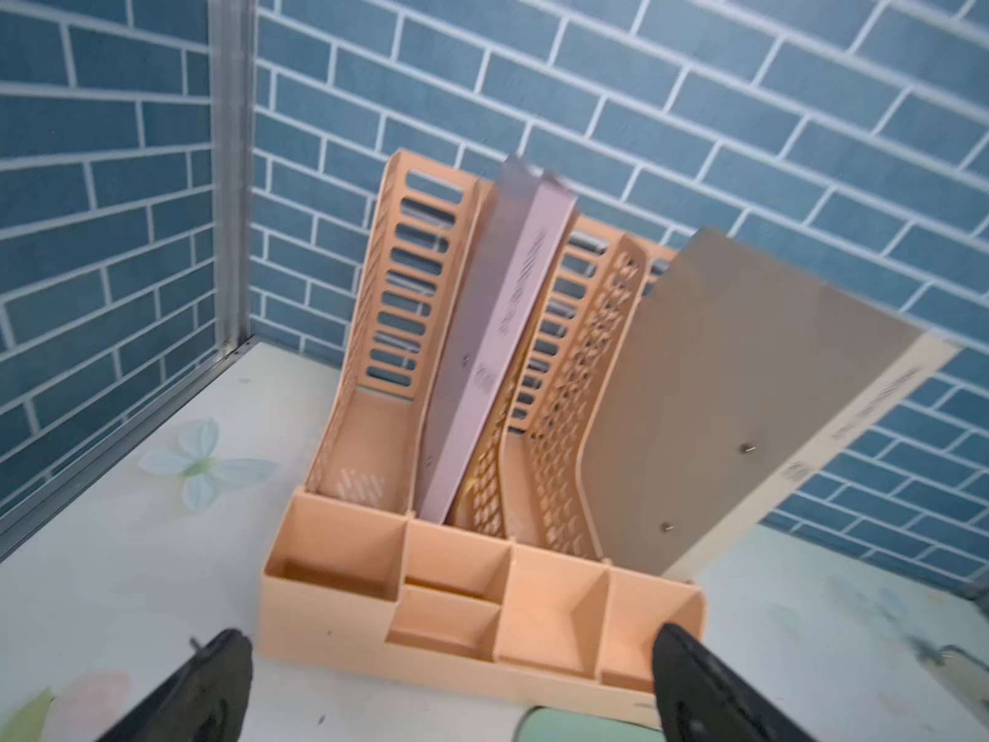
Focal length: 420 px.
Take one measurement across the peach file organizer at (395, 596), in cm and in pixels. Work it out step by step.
Actual size ≈ 41.2 cm
Edges: (455, 691), (598, 223)
Apparent size = √((598 - 455)² + (691 - 223)²) = 489 px
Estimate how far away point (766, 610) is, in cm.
46.3
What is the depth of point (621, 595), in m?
0.329
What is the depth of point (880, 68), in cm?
37.4
